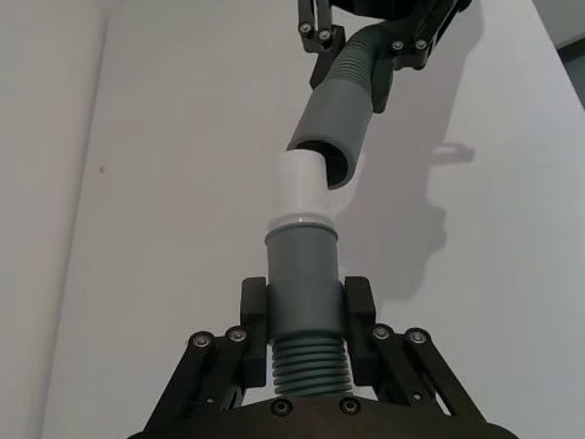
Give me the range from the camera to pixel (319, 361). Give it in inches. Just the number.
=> 5.8
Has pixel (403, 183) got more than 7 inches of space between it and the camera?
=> yes
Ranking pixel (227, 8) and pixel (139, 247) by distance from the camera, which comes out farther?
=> pixel (227, 8)
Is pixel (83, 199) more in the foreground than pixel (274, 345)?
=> no
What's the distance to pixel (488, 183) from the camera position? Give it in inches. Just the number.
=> 12.4
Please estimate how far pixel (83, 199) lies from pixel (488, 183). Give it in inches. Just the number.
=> 14.4
